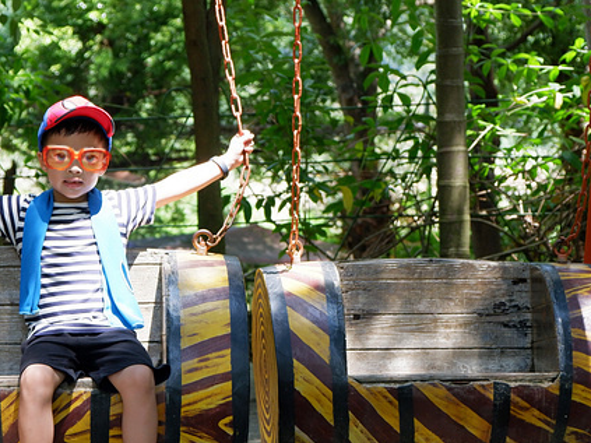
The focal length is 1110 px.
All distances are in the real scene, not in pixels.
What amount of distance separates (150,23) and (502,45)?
743 centimetres

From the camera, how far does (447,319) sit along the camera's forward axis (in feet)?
13.3

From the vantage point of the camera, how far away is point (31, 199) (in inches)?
139

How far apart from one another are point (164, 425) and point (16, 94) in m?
4.42

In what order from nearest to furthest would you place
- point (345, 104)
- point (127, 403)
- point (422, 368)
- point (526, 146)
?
point (127, 403) < point (422, 368) < point (526, 146) < point (345, 104)

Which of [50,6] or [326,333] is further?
[50,6]

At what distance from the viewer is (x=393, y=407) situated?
338 cm

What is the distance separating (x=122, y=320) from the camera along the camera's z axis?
10.9 feet

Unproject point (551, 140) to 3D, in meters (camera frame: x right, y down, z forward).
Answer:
(1.78, -0.57, 7.89)

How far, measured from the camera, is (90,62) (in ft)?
69.8

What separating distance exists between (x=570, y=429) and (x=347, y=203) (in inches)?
135

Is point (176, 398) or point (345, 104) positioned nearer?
point (176, 398)

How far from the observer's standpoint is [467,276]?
13.3ft

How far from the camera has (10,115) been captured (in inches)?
271

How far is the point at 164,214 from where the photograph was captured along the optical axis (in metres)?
19.6

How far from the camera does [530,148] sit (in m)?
7.34

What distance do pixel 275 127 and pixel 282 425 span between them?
12.5 feet

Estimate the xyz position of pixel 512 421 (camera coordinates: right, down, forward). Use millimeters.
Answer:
(657, 608, 3426)

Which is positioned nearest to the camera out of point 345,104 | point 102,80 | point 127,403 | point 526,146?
point 127,403

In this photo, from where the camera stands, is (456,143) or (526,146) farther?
(526,146)

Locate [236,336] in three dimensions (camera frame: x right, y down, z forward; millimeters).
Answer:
(-168, 327, 3160)

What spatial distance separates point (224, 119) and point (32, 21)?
10.4 meters

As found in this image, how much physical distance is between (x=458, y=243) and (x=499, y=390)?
2.21m
